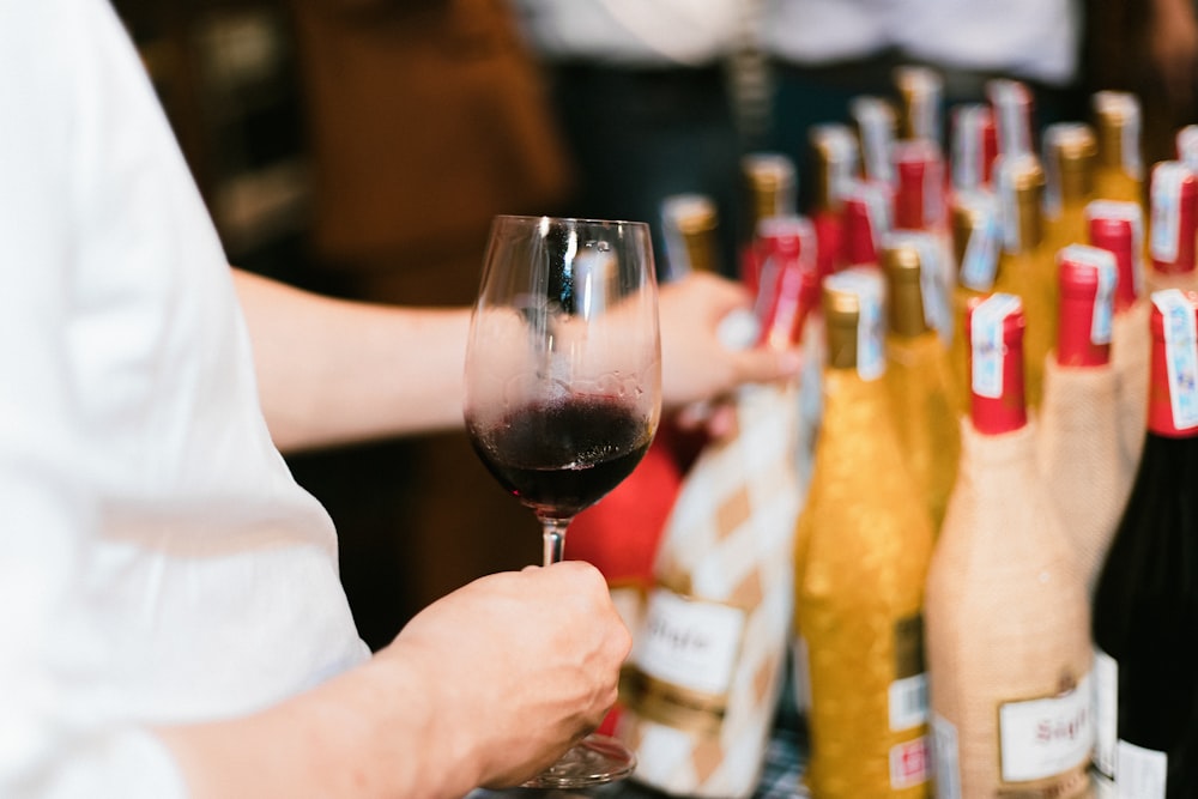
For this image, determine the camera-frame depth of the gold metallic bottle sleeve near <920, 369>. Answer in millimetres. Approximately 1068 millimetres
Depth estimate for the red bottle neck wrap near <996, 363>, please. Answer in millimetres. Approximately 897 millimetres
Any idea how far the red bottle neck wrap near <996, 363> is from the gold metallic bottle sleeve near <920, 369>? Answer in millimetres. Approximately 171 millimetres
